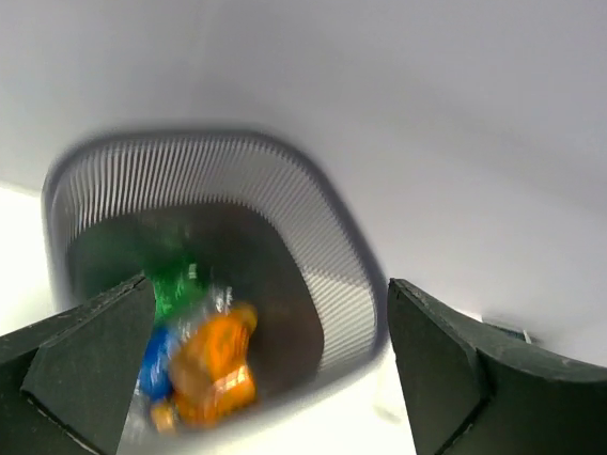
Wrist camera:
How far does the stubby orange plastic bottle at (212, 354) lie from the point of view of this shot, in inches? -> 16.8
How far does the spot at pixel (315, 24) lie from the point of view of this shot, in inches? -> 14.9
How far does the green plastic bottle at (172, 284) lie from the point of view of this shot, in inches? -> 20.5
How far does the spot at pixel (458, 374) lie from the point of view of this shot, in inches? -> 3.5
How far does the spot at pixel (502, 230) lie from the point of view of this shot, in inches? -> 23.8
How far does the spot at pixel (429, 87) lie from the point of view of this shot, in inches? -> 16.8
